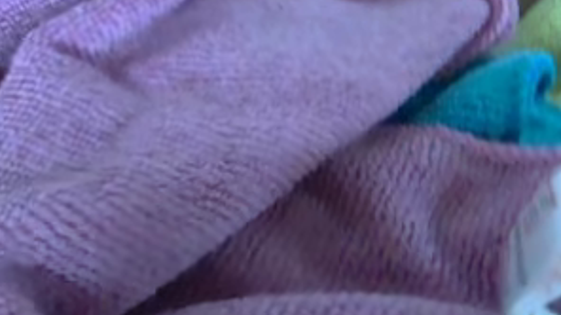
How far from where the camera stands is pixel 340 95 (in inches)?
4.68

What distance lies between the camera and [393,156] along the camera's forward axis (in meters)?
0.12

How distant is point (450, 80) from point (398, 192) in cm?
4.5

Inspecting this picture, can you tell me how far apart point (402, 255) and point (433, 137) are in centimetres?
2.5

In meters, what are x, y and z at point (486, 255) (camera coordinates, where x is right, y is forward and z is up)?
(0.032, 0.106, -0.016)

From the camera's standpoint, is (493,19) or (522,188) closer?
(522,188)

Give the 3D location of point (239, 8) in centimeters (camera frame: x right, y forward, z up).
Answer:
(-0.9, 13.8, 3.3)

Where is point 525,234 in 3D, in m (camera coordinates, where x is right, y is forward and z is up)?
(0.037, 0.104, -0.012)

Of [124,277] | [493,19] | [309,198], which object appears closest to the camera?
[124,277]

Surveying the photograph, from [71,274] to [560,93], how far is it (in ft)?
0.47

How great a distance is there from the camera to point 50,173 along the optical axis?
3.86 inches

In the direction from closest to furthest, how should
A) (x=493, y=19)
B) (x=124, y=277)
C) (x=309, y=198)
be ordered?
(x=124, y=277) → (x=309, y=198) → (x=493, y=19)

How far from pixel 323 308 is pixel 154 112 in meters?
0.05

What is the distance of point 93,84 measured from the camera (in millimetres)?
114

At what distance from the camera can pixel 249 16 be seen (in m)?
0.14

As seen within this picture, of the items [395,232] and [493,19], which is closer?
[395,232]

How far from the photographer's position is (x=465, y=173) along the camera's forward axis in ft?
0.38

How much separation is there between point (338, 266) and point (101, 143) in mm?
45

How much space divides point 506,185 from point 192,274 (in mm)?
56

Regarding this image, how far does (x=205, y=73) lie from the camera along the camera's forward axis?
0.12 m

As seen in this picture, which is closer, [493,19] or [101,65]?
[101,65]

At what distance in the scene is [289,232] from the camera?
0.351ft

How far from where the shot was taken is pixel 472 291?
0.10 metres
